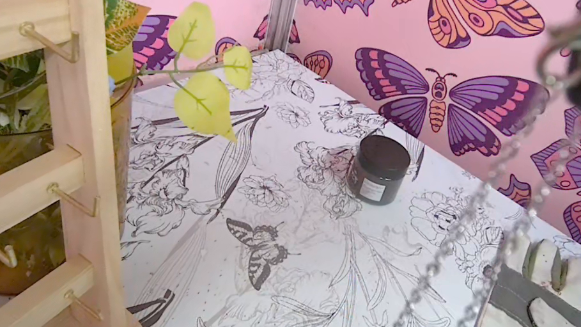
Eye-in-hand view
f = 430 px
Input: To be centred horizontally in the shot, must the dark jar at (381, 160) move to the right or to the left?
Output: left
Input: Is the dark jar at (381, 160) too wide relative to a 31 mm gripper opening?
Output: yep
